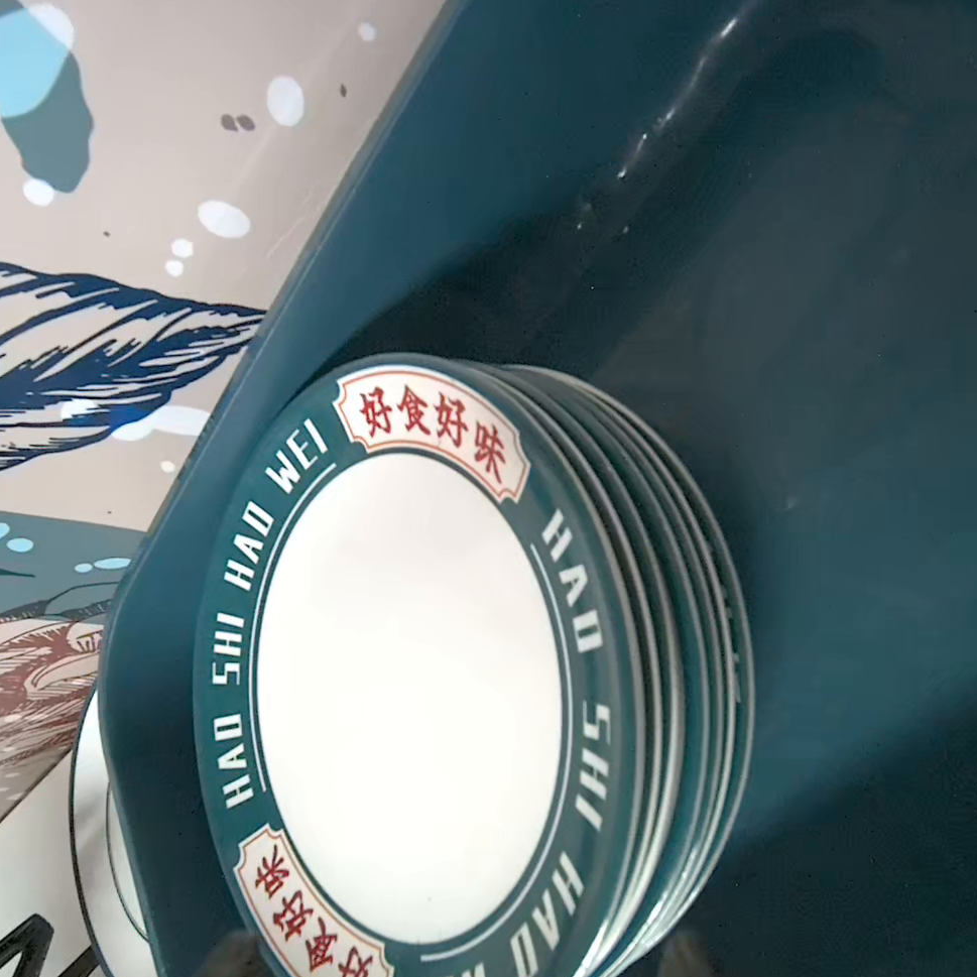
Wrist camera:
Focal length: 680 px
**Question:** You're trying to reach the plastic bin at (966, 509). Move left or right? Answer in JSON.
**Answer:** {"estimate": "right"}

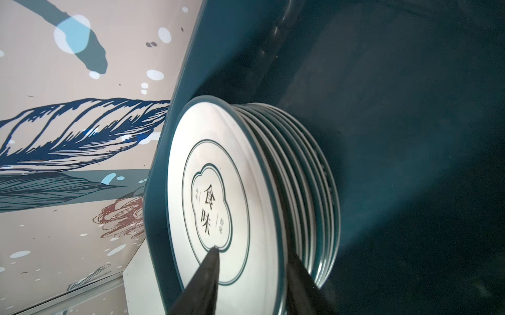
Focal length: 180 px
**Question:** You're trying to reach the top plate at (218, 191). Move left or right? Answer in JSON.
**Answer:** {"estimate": "left"}

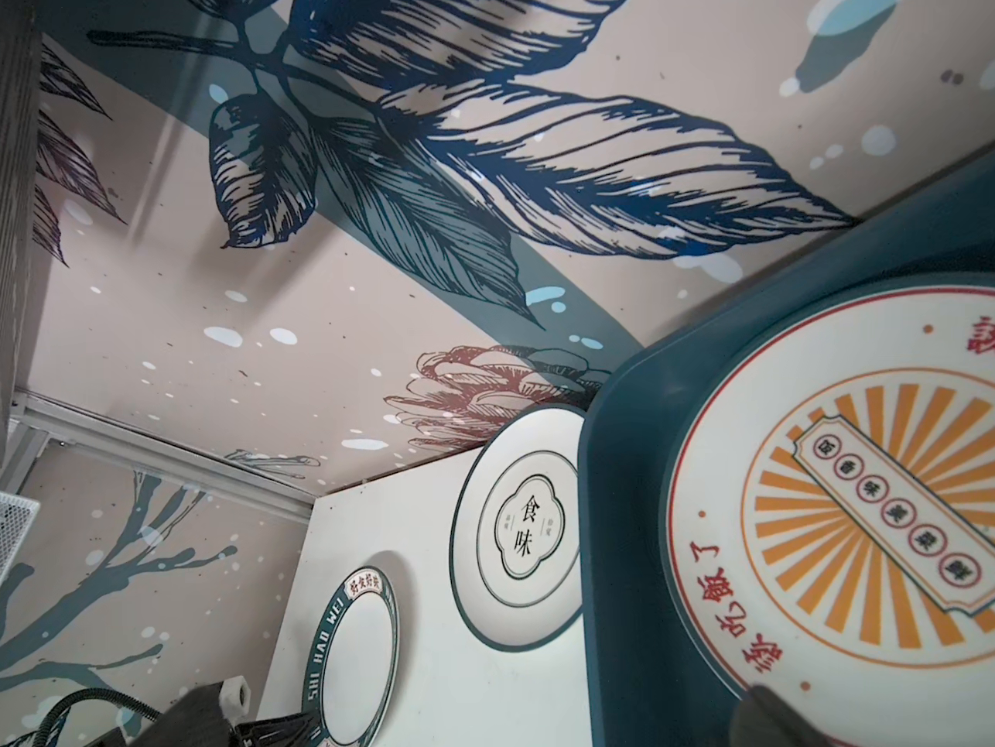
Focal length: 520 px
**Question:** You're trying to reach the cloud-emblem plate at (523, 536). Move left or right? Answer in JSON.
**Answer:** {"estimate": "right"}

